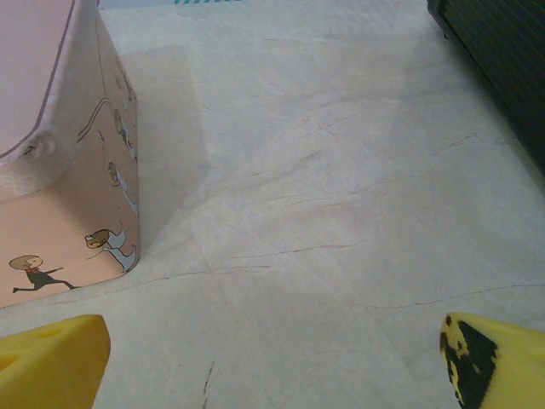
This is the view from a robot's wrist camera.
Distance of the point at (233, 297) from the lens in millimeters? 160 mm
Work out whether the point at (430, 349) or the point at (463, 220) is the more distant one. the point at (463, 220)
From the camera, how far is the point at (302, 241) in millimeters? 176 mm
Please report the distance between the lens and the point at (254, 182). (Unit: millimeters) 203 mm
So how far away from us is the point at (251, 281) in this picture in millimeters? 164 mm
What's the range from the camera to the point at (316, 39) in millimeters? 302 mm
